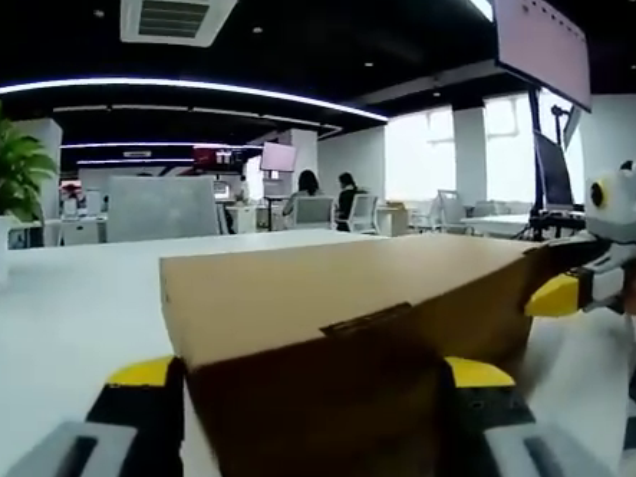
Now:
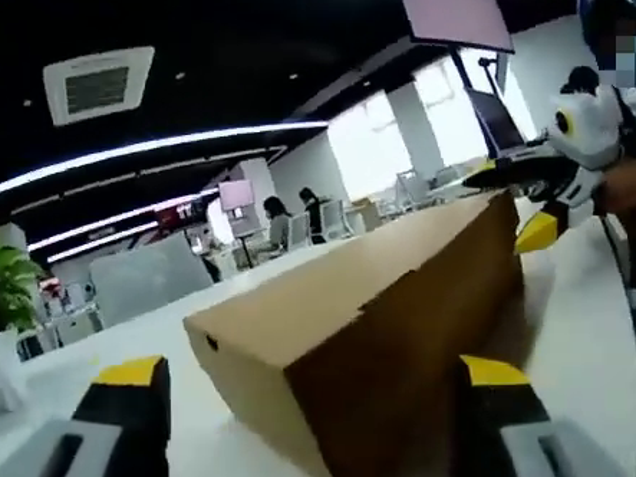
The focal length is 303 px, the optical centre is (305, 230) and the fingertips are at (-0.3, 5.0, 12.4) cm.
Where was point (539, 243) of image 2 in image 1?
[555, 308]
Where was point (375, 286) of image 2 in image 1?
[358, 307]
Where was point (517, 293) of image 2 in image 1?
[517, 355]
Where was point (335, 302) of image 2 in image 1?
[309, 304]
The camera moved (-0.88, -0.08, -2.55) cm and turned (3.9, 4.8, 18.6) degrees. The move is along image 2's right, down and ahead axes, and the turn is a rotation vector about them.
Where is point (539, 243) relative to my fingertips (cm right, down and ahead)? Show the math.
Same point in image 1: (555, 308)
Lens distortion: too large to triangulate
Depth ≈ 19.9 cm
Right of the camera ≈ 19.7 cm
Down from the camera ≈ 1.1 cm
Offset = (right, down, depth) - fingertips = (19.7, 1.1, 19.9) - (-0.3, 5.0, 12.4) = (20.0, -3.9, 7.5) cm
Is that point where the fingertips would close? no
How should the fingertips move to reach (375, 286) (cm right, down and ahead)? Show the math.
Same point in image 1: (358, 307)
Lens distortion: too large to triangulate
Depth ≈ 14.0 cm
Right of the camera = (x - centre x) · depth / focal length = (375 - 305) · 14.0 / 303 = 3.2 cm
Down from the camera = (y - centre y) · depth / focal length = (286 - 230) · 14.0 / 303 = 2.6 cm
Offset = (right, down, depth) - fingertips = (3.2, 2.6, 14.0) - (-0.3, 5.0, 12.4) = (3.5, -2.4, 1.6) cm
Is that point where the fingertips would close? no
